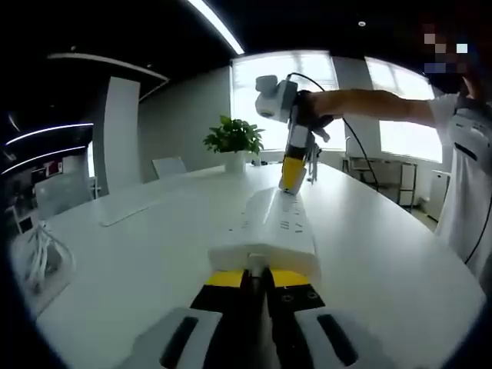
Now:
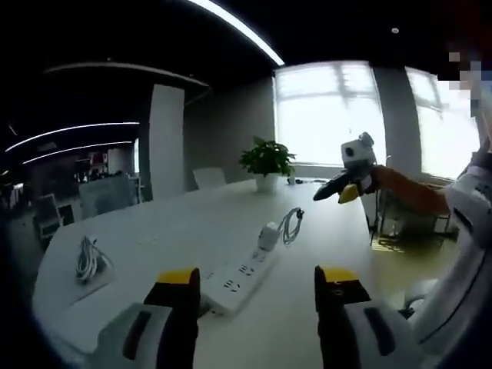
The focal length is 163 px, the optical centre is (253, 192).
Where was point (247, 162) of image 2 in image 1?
[214, 142]
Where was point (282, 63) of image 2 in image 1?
[242, 52]
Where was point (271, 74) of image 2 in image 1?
[229, 63]
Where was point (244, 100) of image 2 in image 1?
[201, 90]
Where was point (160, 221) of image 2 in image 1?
[128, 203]
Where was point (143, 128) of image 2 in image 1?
[97, 126]
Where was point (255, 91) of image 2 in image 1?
[212, 80]
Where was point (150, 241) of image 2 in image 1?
[121, 221]
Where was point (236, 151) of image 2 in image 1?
[192, 142]
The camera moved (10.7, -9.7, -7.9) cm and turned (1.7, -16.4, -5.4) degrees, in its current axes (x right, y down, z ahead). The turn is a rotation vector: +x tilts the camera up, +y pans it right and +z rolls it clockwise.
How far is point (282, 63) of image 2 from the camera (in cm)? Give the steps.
In image 1: (242, 52)
Lens distortion: too large to triangulate
Depth by eye ~ 187.3 cm
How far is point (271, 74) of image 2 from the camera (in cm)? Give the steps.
In image 1: (229, 63)
Lens distortion: too large to triangulate
Depth by eye ~ 226.4 cm
